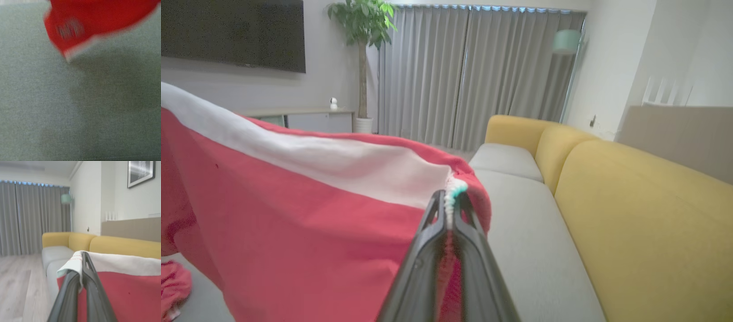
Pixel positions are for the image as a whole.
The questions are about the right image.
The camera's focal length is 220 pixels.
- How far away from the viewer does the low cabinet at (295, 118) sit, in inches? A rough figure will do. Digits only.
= 82
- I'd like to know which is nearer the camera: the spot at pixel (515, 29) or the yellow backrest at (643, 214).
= yellow backrest at (643, 214)
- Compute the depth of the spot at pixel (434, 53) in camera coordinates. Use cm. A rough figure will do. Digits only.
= 347
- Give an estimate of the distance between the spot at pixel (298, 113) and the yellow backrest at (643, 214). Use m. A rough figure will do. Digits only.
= 2.60
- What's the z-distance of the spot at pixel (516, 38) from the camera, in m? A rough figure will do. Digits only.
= 3.11
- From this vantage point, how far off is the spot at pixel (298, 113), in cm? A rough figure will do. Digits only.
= 211
